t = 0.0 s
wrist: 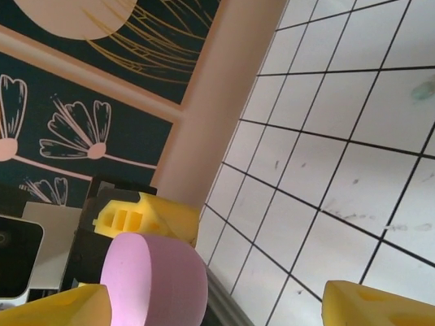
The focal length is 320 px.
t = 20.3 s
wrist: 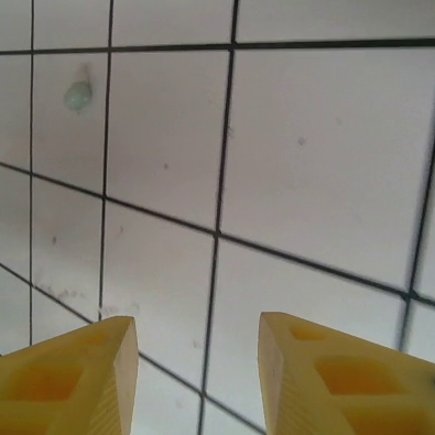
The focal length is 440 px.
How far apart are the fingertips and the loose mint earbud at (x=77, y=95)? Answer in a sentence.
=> The Euclidean distance from the gripper fingertips to the loose mint earbud at (x=77, y=95) is 240 mm.
